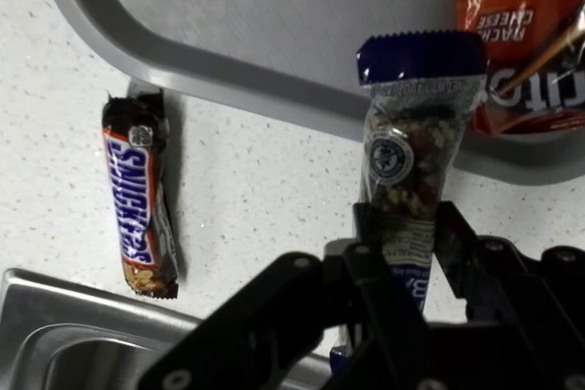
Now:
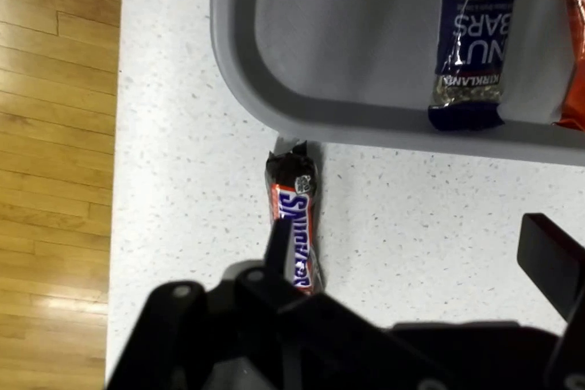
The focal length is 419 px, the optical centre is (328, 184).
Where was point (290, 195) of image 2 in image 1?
[121, 145]
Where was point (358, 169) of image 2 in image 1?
[224, 137]
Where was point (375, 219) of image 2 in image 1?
[244, 201]
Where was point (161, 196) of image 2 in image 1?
out of view
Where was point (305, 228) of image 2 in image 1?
[144, 191]
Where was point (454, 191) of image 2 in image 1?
[335, 183]
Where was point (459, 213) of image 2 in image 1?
[341, 211]
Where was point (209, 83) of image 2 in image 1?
[49, 2]
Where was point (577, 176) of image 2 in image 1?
[475, 189]
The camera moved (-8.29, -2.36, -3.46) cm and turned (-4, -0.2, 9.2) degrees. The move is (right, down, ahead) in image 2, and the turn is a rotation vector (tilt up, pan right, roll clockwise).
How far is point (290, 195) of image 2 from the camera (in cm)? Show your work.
Same point in image 1: (121, 145)
Lens distortion: small
Corrected for the turn = (121, 145) rotated by (4, 0.2, -9.2) degrees = (116, 149)
Parallax in x = 116 − 290 = -174 px
Pixels from centre = 116 − 328 = -212 px
Depth = (focal length × move right − pixels from centre × move ahead) / parallax = (419 × (-8.29) − (-212) × (-3.46)) / (-174) = (-3473.51 − 733.52) / (-174) = -4207.03 / (-174) = 24.2 cm
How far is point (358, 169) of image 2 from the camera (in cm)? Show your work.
Same point in image 1: (224, 137)
Lens distortion: small
Corrected for the turn = (224, 137) rotated by (4, 0.2, -9.2) degrees = (216, 125)
Parallax in x = 216 − 358 = -142 px
Pixels from centre = 216 − 328 = -112 px
Depth = (focal length × move right − pixels from centre × move ahead) / parallax = (419 × (-8.29) − (-112) × (-3.46)) / (-142) = (-3473.51 − 387.52) / (-142) = -3861.03 / (-142) = 27.2 cm
